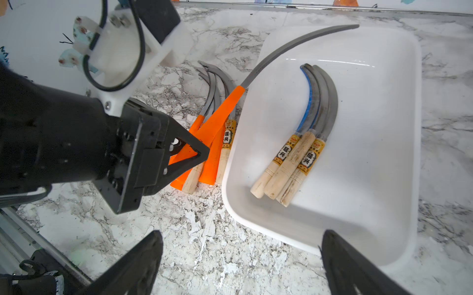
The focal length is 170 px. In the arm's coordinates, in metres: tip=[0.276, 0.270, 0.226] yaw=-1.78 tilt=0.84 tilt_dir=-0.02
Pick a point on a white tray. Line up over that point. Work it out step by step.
White tray: at (357, 197)
Going straight down, the gripper lands at: (259, 224)
Gap right in the image: about 0.156 m
Gap up in the image: about 0.038 m
Image right, in the arm's axes = (cos(yaw), sin(yaw)) = (cos(-1.78), sin(-1.78)) = (-0.208, -0.978)
Image up, in the arm's axes = (-sin(yaw), cos(yaw)) = (0.978, -0.208)
Move = gap right * image right + gap up * image up = 0.156 * (-0.208, -0.978) + 0.038 * (0.978, -0.208) = (0.005, -0.160) m
New position = tip + move = (0.276, 0.270) + (0.005, -0.160) = (0.281, 0.110) m
Distance to move = sqrt(0.005^2 + (-0.160)^2) = 0.160 m
Already lined up (within 0.02 m)? 0.160 >= 0.02, so no
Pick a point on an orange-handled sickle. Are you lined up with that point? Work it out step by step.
Orange-handled sickle: at (206, 133)
Going straight down, the gripper lands at: (259, 224)
Gap right in the image: about -0.052 m
Gap up in the image: about 0.095 m
Image right, in the arm's axes = (cos(yaw), sin(yaw)) = (cos(-1.78), sin(-1.78)) = (-0.208, -0.978)
Image up, in the arm's axes = (-sin(yaw), cos(yaw)) = (0.978, -0.208)
Move = gap right * image right + gap up * image up = -0.052 * (-0.208, -0.978) + 0.095 * (0.978, -0.208) = (0.104, 0.031) m
New position = tip + move = (0.276, 0.270) + (0.104, 0.031) = (0.380, 0.301) m
Distance to move = sqrt(0.104^2 + 0.031^2) = 0.109 m
Lined up (within 0.02 m)? 0.109 >= 0.02, so no
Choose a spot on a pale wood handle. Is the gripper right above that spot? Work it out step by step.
Pale wood handle: at (275, 185)
Going straight down, the gripper lands at: (259, 224)
Gap right in the image: about 0.024 m
Gap up in the image: about 0.053 m
Image right, in the arm's axes = (cos(yaw), sin(yaw)) = (cos(-1.78), sin(-1.78)) = (-0.208, -0.978)
Image up, in the arm's axes = (-sin(yaw), cos(yaw)) = (0.978, -0.208)
Move = gap right * image right + gap up * image up = 0.024 * (-0.208, -0.978) + 0.053 * (0.978, -0.208) = (0.047, -0.034) m
New position = tip + move = (0.276, 0.270) + (0.047, -0.034) = (0.323, 0.236) m
Distance to move = sqrt(0.047^2 + (-0.034)^2) = 0.058 m
Lined up (within 0.02 m)? 0.058 >= 0.02, so no
